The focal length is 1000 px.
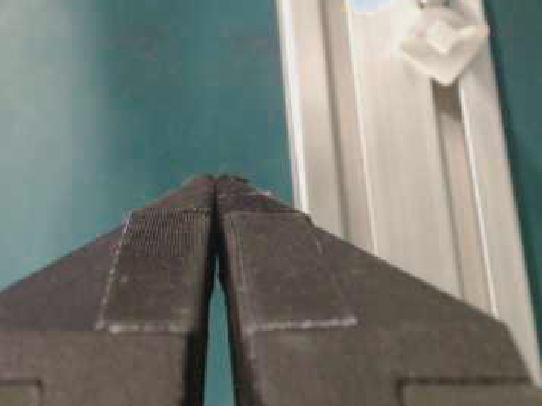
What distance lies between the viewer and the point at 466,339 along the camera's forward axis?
93mm

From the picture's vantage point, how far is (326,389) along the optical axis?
8.4cm

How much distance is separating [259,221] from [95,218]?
0.179 m

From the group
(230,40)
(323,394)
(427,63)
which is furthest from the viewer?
(230,40)

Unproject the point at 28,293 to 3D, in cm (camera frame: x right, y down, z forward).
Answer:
(-2.5, 0.9, 10.2)

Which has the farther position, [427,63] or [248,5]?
[248,5]

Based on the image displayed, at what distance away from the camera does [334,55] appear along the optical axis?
301mm

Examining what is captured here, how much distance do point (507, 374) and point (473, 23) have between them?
213 mm

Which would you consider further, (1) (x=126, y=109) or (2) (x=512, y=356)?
(1) (x=126, y=109)

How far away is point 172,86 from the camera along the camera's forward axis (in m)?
0.314

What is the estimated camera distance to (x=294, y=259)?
11.5 centimetres

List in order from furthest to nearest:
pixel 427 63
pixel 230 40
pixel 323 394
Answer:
pixel 230 40
pixel 427 63
pixel 323 394

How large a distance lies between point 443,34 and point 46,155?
0.411ft

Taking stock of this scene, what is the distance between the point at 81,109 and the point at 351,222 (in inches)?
3.66

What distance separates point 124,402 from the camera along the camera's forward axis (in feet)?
0.269

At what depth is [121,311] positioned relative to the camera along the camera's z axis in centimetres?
9.9

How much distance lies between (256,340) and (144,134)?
21.7 centimetres

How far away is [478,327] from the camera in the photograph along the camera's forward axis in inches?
3.76

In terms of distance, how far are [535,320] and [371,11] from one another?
0.103 meters

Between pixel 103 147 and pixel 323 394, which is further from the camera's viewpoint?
pixel 103 147

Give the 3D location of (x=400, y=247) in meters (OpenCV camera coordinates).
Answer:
(0.036, 0.012, 0.284)

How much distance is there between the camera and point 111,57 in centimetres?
31.7

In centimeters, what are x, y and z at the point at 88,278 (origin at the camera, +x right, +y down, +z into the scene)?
(-2.0, 0.8, 10.8)
